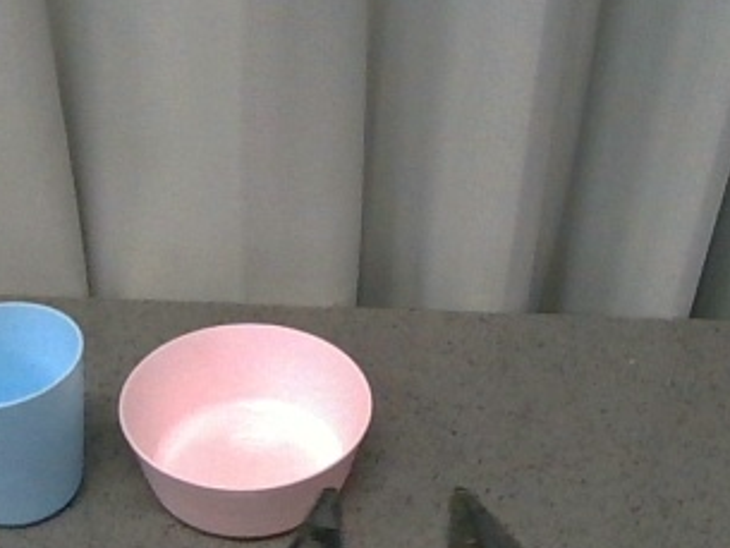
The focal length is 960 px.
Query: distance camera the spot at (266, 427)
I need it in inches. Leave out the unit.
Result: 19
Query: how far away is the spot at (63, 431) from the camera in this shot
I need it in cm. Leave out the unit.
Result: 41
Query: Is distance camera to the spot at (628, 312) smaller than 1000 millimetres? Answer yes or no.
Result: yes
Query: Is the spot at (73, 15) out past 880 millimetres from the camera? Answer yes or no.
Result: no
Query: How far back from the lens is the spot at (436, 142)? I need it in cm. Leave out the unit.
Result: 57
